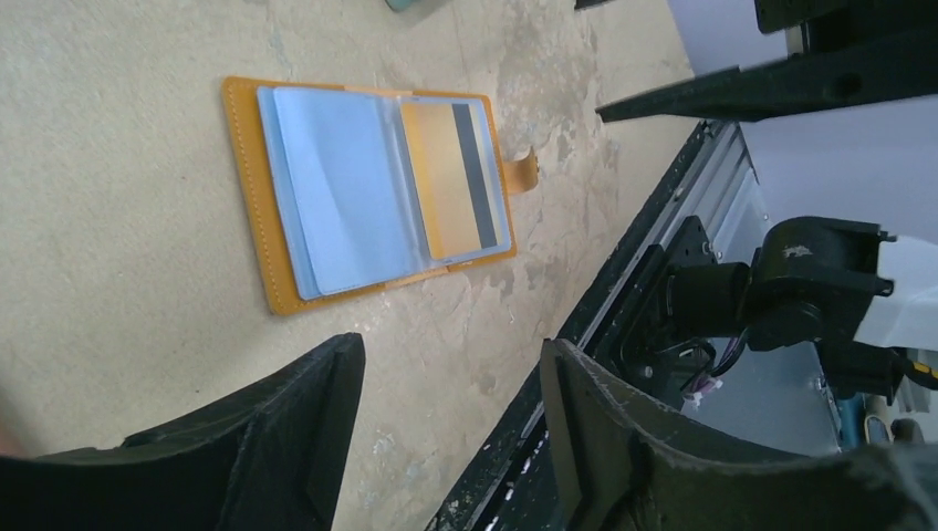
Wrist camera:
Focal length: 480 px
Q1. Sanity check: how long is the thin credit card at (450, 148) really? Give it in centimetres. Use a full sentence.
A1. The longest side of the thin credit card at (450, 148) is approximately 8.7 cm.

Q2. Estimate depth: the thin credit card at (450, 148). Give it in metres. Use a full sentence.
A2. The estimated depth of the thin credit card at (450, 148) from the camera is 0.272 m.

